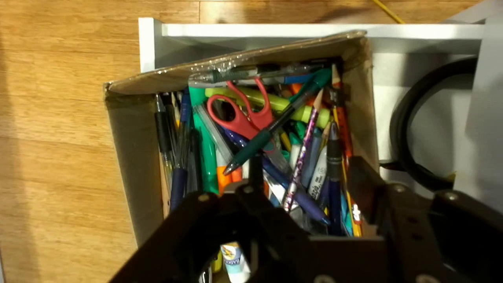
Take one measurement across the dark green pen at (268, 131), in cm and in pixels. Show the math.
Real size ≈ 12.9 cm
Edge pixels: (227, 174), (329, 69)
Size in the image = √((329 - 227)² + (174 - 69)²) = 146 px
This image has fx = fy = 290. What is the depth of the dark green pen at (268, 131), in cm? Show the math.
Distance from the camera = focal length × real size / size in the image = 290 × 12.9 / 146 = 25.6 cm
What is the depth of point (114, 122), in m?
0.235
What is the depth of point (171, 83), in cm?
25.8
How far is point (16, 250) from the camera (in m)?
1.105
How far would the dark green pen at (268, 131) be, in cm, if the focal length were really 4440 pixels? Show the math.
Distance from the camera = focal length × real size / size in the image = 4440 × 12.9 / 146 = 392.3 cm
